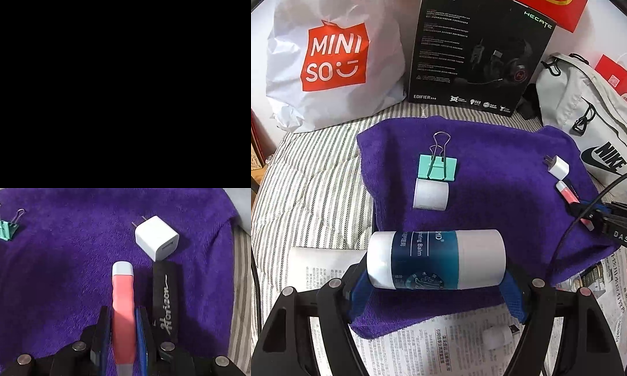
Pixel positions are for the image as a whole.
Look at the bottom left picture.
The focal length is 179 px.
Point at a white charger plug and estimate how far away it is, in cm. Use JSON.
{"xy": [158, 239], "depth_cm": 14.1}
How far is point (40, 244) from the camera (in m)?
0.191
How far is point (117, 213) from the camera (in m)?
0.187
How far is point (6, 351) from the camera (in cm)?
13.6
